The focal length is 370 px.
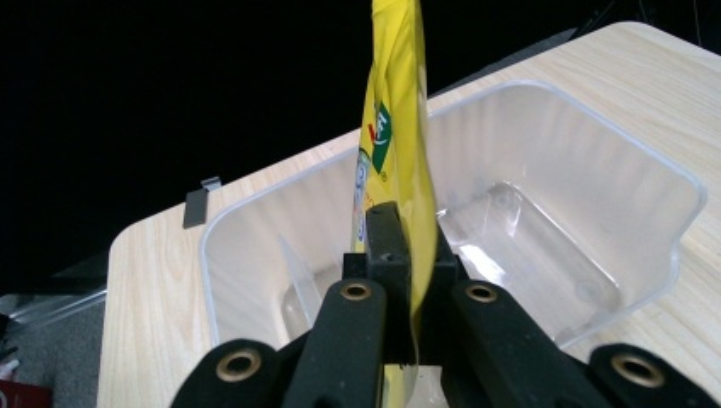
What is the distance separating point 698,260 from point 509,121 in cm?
15.1

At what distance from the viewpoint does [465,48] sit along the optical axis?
3.361 ft

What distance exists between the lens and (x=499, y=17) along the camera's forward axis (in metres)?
0.994

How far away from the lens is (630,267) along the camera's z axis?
227mm

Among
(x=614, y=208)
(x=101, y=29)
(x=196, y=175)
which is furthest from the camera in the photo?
(x=196, y=175)

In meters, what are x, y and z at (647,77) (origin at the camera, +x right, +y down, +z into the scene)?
(0.277, -0.122, 0.354)

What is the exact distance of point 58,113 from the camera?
0.700 m

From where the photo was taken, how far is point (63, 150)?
75.6 cm

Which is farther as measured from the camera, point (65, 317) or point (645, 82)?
point (65, 317)

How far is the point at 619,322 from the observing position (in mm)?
226

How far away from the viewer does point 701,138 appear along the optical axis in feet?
0.977

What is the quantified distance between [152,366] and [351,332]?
27.4cm

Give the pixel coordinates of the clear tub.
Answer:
[664,221]

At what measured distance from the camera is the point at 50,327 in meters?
1.078

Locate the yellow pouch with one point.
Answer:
[395,109]

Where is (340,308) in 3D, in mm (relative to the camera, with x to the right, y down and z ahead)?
(-3, 19, 65)

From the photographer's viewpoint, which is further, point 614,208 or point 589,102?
point 589,102

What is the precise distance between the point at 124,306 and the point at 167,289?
0.037 metres

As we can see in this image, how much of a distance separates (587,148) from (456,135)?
0.263 ft
